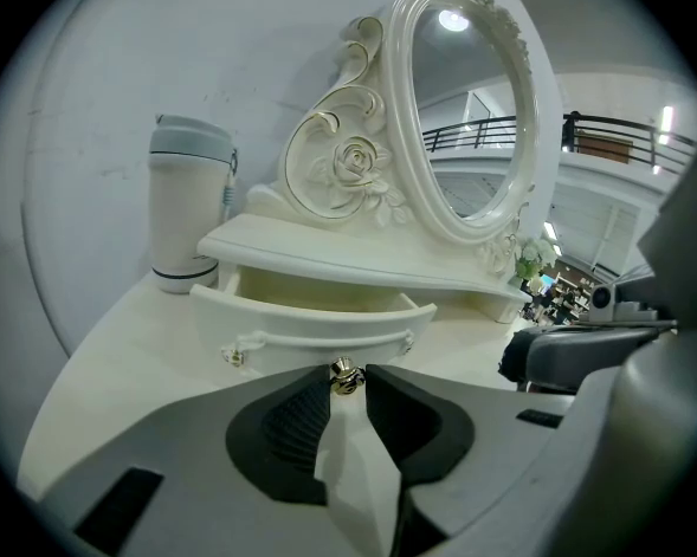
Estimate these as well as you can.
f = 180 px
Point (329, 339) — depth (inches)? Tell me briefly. Maybe 4.2 inches.
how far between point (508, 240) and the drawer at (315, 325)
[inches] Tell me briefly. Roughly 23.6 inches in a straight line.
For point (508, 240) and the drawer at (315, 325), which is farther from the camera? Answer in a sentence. It's point (508, 240).
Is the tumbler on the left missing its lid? No, the lid is on
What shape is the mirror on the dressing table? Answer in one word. Oval
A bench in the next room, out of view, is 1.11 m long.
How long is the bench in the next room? 1.11 m
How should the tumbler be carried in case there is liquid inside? Keep it upright
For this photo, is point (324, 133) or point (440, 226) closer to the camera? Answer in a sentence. That's point (324, 133).
